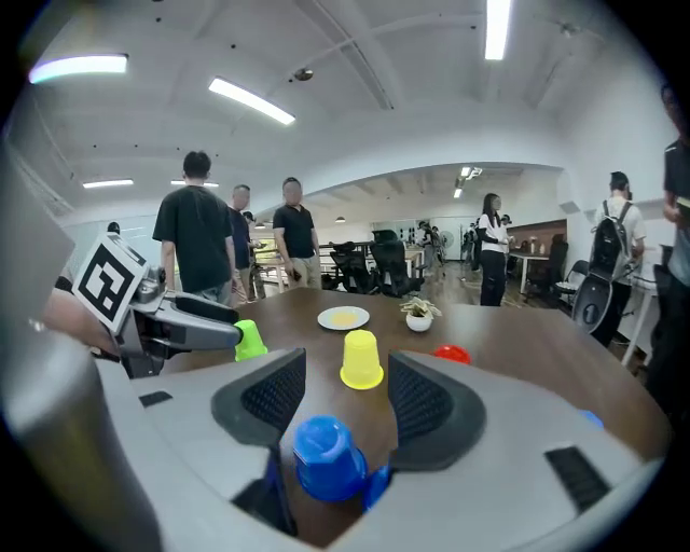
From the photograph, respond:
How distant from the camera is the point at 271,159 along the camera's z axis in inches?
140.34

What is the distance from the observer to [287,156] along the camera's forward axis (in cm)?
330.5

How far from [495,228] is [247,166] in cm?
575.3

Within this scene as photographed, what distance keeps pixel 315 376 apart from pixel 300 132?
417.0 cm

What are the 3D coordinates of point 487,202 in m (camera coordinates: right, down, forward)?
(1.704, -0.845, 1.504)

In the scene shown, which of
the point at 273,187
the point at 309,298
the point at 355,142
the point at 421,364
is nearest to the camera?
the point at 421,364

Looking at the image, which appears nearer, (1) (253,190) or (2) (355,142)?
(2) (355,142)

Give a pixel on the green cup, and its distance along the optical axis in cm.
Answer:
[249, 339], 29.2 cm

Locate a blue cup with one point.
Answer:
(327, 458)

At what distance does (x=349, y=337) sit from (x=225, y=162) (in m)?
5.477

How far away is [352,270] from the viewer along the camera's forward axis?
2104 mm

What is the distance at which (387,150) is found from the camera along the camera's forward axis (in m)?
2.288

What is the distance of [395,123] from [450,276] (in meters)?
3.752

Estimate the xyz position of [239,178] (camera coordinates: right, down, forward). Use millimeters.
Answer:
(-3334, -2939, 4149)

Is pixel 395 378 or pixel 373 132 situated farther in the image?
pixel 373 132

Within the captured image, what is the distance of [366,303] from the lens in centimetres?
61.8

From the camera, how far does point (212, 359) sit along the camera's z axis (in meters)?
0.285

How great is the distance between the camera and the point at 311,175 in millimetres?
3131

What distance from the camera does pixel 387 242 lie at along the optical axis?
178.0 cm
